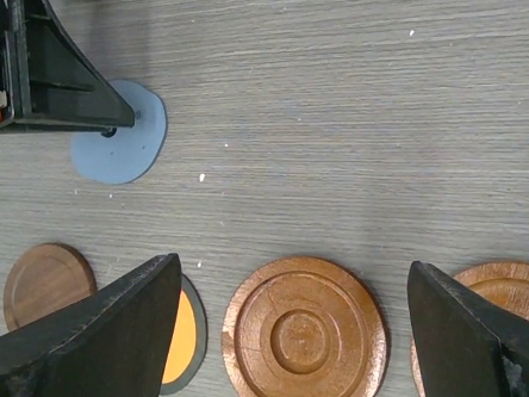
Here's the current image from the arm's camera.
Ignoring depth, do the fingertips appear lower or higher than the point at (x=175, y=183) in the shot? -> In the shot, the fingertips appear lower than the point at (x=175, y=183).
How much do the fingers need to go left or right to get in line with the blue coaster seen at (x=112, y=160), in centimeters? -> My estimate is 14.3 cm left.
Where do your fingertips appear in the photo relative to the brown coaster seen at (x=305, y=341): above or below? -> The fingertips appear above the brown coaster seen at (x=305, y=341) in the photo.
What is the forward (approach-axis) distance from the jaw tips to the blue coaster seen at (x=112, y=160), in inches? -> 7.9 in or so.
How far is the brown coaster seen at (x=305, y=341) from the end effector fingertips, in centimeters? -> Looks like 19.1 cm.
